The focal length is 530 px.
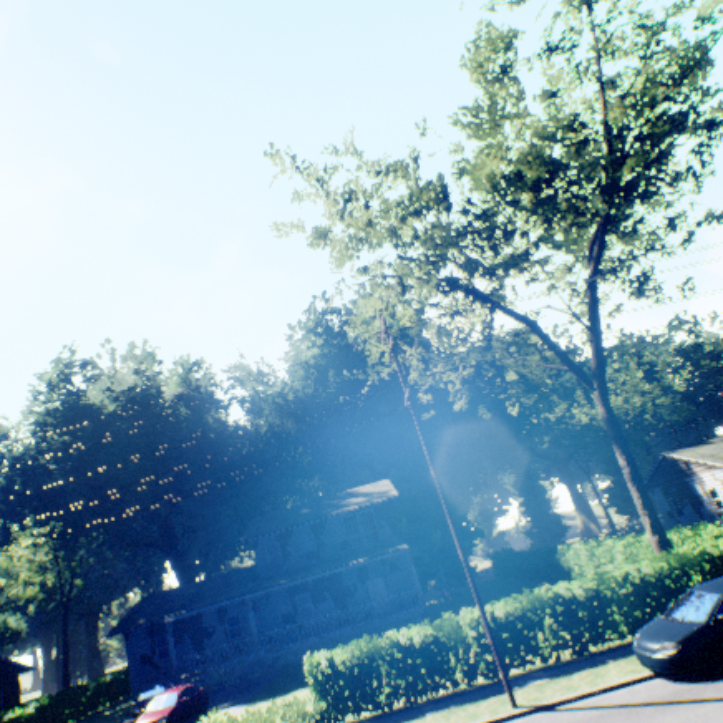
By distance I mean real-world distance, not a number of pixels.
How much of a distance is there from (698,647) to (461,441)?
160 feet

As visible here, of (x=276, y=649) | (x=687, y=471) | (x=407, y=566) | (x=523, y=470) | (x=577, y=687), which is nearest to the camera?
(x=577, y=687)

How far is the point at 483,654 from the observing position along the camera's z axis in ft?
55.4

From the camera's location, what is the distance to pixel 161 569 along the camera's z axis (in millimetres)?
62545

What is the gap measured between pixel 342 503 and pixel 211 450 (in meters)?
13.6

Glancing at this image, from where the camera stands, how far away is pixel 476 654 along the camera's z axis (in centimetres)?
1726

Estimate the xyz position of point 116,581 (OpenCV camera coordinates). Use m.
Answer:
(-36.10, 32.53, 74.07)

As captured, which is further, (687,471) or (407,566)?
(687,471)

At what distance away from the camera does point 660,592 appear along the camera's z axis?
56.6 ft

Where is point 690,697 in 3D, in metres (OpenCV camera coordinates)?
(7.08, 7.32, 11.50)

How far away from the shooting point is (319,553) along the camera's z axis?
36.2 metres

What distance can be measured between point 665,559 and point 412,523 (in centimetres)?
3769

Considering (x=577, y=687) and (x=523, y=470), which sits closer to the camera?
(x=577, y=687)

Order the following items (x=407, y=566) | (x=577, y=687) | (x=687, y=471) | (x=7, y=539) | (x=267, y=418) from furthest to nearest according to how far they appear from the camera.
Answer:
(x=267, y=418) > (x=7, y=539) > (x=687, y=471) > (x=407, y=566) > (x=577, y=687)

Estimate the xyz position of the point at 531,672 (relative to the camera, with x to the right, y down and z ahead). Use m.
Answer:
(5.29, 9.85, 16.46)

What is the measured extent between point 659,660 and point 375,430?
1818 inches

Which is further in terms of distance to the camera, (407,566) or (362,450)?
(362,450)

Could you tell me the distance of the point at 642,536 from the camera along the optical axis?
28.6 metres

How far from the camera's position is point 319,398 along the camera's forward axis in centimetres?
6281

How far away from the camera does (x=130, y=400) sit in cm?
5070

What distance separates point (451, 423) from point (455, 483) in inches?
269

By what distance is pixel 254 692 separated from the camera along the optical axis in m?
28.0

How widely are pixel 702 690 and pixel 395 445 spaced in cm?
4471
